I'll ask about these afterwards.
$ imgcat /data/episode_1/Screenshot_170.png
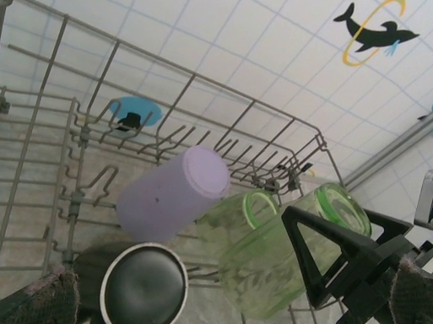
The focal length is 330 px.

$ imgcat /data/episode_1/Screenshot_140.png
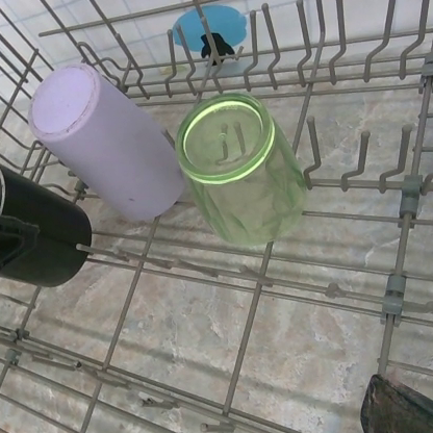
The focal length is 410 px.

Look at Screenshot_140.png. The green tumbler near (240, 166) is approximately 7 cm in width.
